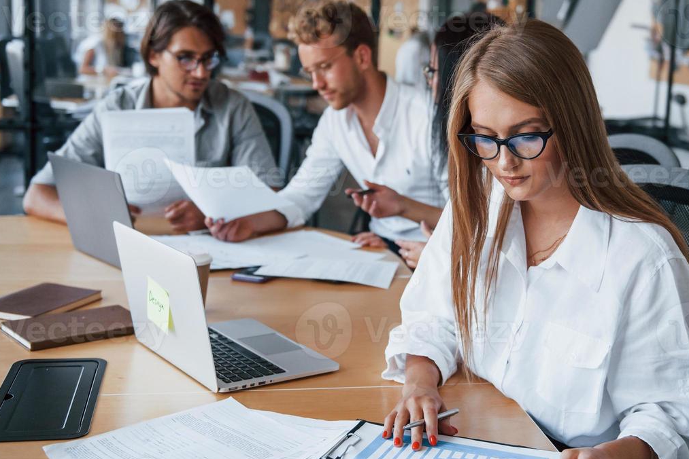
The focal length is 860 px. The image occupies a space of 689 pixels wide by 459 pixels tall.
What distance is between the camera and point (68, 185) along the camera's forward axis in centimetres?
204

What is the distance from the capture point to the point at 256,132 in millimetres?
2752

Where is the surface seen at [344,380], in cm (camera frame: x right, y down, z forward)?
(0, 24, 136)

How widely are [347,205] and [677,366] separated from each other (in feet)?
7.99

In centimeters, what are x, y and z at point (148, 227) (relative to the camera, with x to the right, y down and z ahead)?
(-53, -1, 234)

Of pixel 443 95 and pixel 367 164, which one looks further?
pixel 367 164

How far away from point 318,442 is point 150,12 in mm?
2696

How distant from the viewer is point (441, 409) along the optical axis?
47.5 inches

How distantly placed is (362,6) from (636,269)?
8.26ft

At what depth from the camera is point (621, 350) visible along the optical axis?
1216mm

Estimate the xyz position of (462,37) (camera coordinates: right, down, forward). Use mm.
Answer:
(318, -521, 2286)

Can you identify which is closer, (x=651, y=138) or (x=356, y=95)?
(x=651, y=138)

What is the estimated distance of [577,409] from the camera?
1.25m

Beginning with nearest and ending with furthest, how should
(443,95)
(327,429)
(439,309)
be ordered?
(327,429) < (439,309) < (443,95)

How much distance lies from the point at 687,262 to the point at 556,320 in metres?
0.21

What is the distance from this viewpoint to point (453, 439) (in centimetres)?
114

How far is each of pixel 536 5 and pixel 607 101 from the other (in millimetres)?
532

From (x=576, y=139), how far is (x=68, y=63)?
262 cm

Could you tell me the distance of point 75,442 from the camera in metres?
1.12

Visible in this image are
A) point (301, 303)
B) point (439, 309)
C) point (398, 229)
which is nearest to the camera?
point (439, 309)

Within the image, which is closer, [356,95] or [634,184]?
[634,184]

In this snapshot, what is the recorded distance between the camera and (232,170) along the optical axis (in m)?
2.06

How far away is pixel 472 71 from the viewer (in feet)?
4.27
